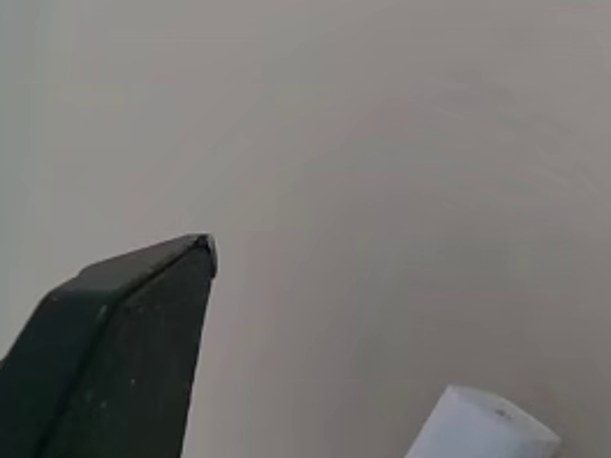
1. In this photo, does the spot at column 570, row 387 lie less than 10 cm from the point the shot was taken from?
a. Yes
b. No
b. No
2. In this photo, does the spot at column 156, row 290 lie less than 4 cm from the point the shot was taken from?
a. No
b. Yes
a. No
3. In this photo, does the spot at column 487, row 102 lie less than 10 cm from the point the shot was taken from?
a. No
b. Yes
a. No
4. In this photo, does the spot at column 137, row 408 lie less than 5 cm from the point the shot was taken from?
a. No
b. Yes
a. No
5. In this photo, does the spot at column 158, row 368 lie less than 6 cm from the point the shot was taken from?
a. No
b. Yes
a. No
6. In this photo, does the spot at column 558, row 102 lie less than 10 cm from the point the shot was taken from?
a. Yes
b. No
b. No
